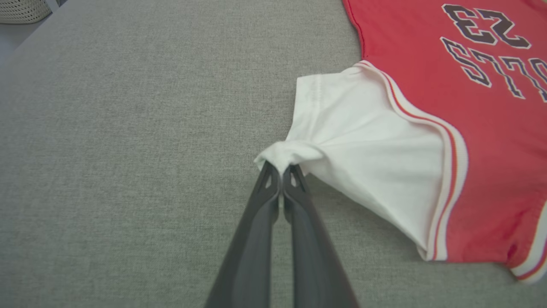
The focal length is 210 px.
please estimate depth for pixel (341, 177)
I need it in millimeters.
around 105mm
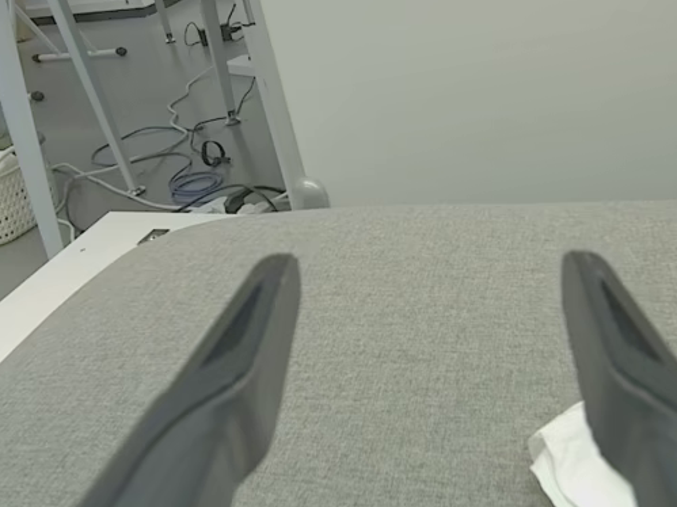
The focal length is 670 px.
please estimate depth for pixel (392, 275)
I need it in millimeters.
around 359mm
